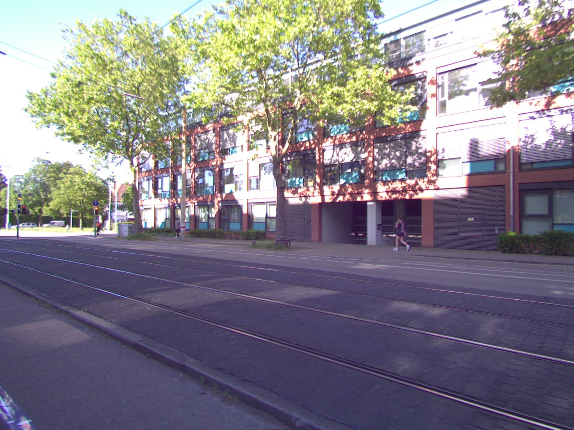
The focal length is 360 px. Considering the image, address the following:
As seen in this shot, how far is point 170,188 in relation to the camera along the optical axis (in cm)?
3664

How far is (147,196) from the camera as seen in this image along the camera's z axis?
40389 millimetres

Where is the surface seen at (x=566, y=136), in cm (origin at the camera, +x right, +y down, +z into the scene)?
(1230, -337, 1604)

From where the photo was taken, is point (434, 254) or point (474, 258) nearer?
point (474, 258)

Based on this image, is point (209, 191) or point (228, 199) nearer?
point (228, 199)

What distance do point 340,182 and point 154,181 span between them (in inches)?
941

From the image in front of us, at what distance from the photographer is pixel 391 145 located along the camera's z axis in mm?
21350

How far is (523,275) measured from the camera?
9974 millimetres

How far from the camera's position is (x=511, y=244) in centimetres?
1562

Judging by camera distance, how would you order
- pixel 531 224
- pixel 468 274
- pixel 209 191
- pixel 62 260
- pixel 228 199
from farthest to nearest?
pixel 209 191 → pixel 228 199 → pixel 531 224 → pixel 62 260 → pixel 468 274

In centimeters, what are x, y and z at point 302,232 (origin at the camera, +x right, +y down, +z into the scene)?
(111, 119, 2554)

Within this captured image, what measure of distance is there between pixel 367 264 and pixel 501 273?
3.92 m

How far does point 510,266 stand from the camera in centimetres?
1216

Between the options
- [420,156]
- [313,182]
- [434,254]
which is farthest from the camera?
[313,182]

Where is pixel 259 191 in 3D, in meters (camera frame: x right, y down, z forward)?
(-2.19, -1.83, 28.30)

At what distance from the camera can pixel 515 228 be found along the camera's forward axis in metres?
17.1

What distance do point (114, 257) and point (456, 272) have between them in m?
12.0

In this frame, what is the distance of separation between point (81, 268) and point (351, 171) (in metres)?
17.1

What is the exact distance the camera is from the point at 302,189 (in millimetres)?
25470

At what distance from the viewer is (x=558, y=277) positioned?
31.5 feet

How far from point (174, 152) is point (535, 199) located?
84.8 ft

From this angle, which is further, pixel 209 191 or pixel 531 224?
pixel 209 191

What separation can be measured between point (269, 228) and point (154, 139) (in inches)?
563
